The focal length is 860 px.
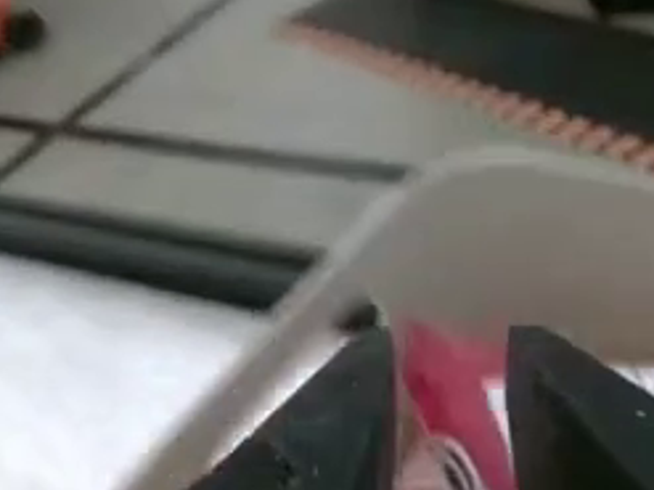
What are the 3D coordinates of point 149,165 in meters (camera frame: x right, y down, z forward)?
(-0.411, -0.187, 2.011)

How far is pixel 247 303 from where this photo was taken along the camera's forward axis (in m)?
0.286

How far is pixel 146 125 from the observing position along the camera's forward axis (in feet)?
7.102

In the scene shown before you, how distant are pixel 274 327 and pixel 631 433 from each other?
0.331 ft

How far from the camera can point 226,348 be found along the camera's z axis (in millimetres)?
277

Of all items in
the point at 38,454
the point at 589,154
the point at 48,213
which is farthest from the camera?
the point at 589,154

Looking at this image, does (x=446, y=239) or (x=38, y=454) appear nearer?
(x=446, y=239)

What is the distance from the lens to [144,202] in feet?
6.208

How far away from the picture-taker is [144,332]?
29.2cm

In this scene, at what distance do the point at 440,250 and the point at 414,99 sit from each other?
1.847 meters

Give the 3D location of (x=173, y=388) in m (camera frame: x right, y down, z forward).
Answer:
(-0.047, 0.044, 0.269)

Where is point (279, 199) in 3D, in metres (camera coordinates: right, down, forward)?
(-0.097, -0.095, 1.792)

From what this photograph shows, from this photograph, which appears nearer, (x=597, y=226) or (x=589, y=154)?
(x=597, y=226)

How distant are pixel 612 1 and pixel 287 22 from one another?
0.917 meters

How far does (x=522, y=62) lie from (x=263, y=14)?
896mm

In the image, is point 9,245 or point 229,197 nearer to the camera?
point 9,245

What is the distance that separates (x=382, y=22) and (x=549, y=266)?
2251 millimetres

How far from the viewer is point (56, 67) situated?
8.419 feet

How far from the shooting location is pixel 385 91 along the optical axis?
80.63 inches

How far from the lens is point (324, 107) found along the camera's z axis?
2.053m

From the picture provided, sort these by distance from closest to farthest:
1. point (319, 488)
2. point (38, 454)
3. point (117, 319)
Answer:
point (319, 488)
point (38, 454)
point (117, 319)

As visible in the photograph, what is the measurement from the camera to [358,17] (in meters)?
2.413

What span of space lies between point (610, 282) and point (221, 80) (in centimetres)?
217.0
